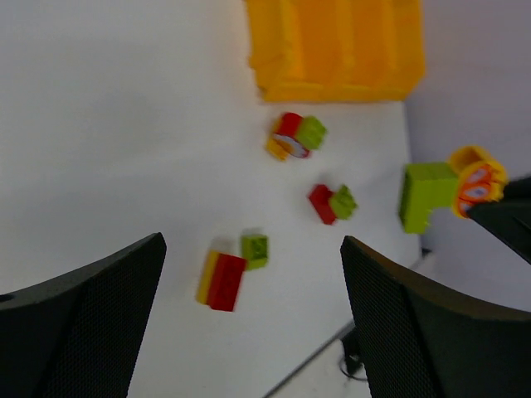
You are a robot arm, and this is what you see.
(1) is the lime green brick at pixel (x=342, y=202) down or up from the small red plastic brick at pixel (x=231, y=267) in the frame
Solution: up
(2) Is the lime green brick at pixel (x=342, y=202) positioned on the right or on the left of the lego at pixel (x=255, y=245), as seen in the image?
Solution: right
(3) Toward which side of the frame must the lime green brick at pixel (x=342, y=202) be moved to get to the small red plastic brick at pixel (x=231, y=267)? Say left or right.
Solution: left
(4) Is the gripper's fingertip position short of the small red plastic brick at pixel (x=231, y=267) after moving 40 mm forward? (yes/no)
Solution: yes
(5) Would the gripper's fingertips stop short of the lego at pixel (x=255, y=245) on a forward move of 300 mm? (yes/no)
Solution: no
